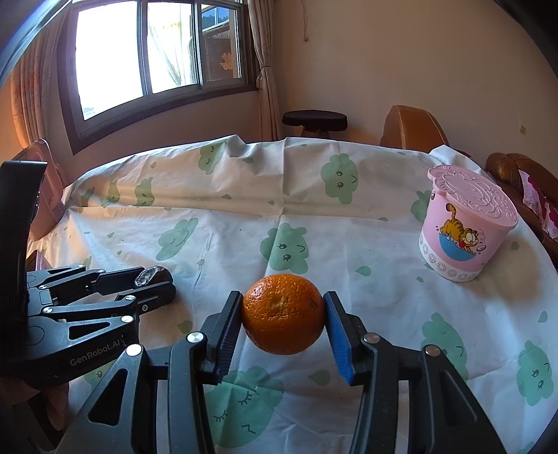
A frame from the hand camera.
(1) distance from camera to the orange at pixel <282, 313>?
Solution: That's 9.7 cm.
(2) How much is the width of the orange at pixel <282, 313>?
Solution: Approximately 4.3 cm.
